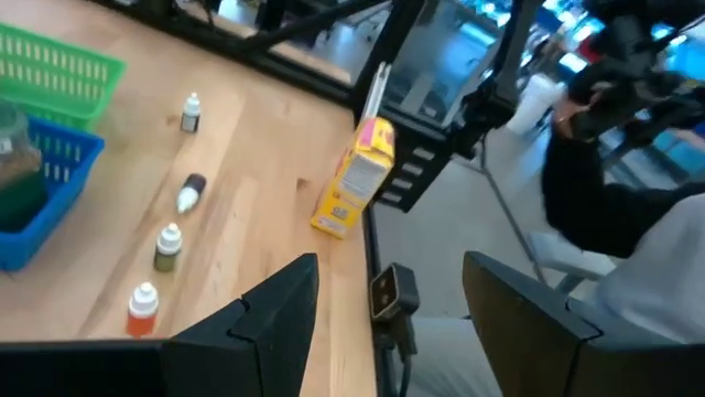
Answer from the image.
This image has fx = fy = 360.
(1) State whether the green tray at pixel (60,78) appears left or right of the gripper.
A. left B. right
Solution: A
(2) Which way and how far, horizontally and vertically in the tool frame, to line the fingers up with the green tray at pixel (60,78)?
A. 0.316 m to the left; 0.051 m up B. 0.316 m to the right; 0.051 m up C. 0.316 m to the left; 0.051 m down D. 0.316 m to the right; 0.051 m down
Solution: A
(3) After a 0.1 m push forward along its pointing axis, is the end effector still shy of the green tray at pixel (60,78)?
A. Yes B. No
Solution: A
